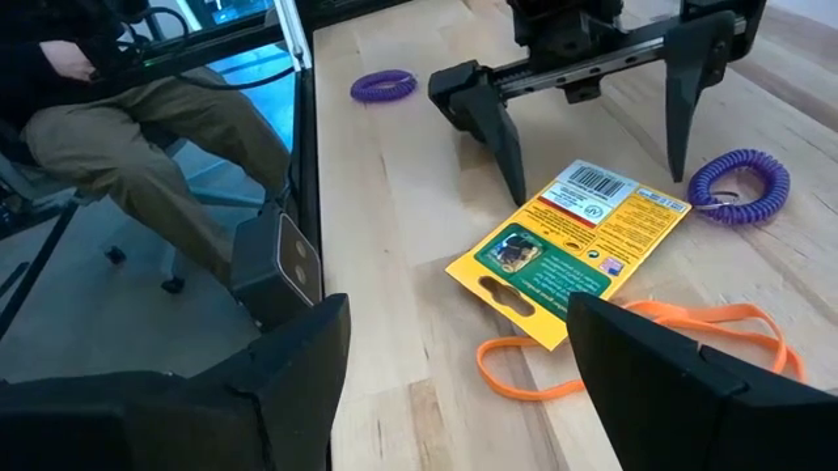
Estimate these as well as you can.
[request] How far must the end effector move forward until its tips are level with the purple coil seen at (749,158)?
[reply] Roughly 0.140m ahead of the tips.
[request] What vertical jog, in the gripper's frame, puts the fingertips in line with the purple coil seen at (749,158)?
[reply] Move 0.013m up.
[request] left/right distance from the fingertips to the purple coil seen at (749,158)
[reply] Around 0.171m to the right.
